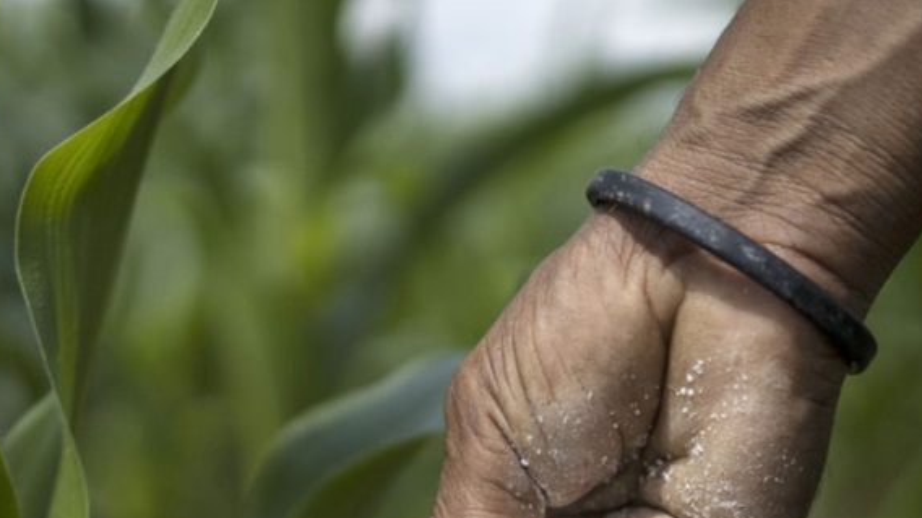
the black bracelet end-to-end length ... 0.069 m
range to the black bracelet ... 0.477 m
